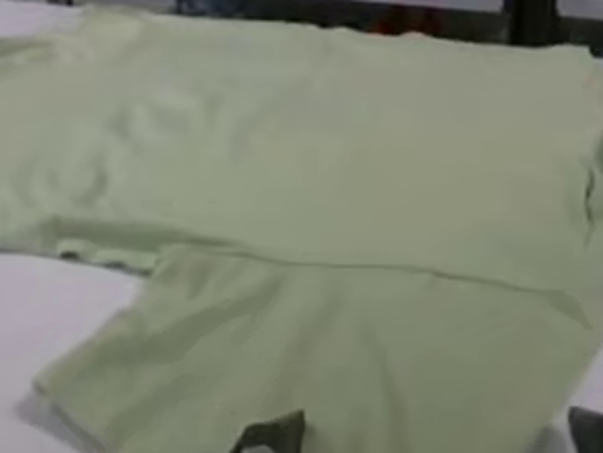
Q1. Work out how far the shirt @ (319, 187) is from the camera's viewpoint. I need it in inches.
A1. 16.1 in

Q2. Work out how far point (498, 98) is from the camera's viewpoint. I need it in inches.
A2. 20.7 in

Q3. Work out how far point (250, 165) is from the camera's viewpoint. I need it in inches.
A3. 17.3 in

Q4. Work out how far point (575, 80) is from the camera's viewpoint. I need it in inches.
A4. 21.8 in

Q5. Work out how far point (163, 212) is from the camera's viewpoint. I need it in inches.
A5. 15.3 in

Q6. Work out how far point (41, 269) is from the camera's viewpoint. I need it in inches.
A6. 13.8 in

